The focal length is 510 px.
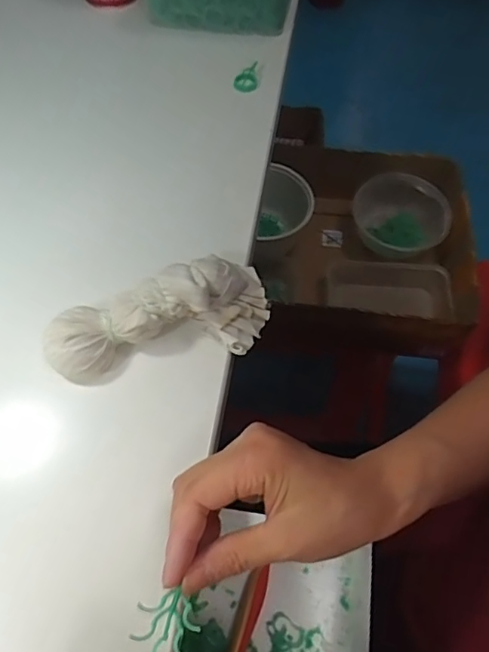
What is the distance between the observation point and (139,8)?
576 millimetres

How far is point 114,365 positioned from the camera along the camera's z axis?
0.374m

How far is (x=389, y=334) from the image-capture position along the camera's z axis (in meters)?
0.623

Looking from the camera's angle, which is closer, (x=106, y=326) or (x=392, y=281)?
(x=106, y=326)

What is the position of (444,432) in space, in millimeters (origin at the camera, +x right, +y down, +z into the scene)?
(117, 62, 300)

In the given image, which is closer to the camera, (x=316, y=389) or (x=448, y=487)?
(x=448, y=487)

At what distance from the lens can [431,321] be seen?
0.591 meters

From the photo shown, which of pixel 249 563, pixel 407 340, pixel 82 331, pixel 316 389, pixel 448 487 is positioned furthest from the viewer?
pixel 316 389

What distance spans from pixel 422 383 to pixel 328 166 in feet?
1.501

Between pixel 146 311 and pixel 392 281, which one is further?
pixel 392 281

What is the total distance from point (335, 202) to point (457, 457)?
1.919 feet

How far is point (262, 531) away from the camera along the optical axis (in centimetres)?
25.9

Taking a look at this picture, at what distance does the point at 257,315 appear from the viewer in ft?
1.263

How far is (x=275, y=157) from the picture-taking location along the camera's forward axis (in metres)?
0.730

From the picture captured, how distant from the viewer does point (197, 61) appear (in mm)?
587

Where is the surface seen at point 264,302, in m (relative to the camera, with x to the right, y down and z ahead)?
(0.015, -0.017, 0.385)

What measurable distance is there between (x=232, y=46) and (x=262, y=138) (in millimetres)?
109

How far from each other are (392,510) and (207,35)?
53.6 cm

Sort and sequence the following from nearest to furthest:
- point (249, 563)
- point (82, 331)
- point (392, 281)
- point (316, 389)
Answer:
1. point (249, 563)
2. point (82, 331)
3. point (392, 281)
4. point (316, 389)

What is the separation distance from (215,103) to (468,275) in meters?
0.395

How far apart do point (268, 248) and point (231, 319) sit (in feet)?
1.114

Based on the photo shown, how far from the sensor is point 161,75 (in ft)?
2.015

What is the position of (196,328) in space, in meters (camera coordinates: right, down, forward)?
(-0.036, 0.002, 0.386)
